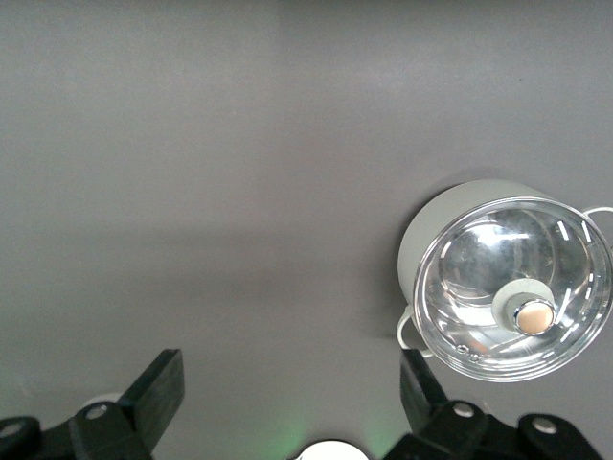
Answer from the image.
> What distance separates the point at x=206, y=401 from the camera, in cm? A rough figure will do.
Roughly 69 cm.
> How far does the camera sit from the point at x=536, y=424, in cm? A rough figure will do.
Roughly 10 cm.
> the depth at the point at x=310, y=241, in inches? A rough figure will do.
Roughly 23 in.
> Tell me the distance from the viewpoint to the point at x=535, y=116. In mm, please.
Roughly 515 mm.
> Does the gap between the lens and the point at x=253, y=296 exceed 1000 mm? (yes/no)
No.
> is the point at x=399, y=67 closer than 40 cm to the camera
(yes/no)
No.
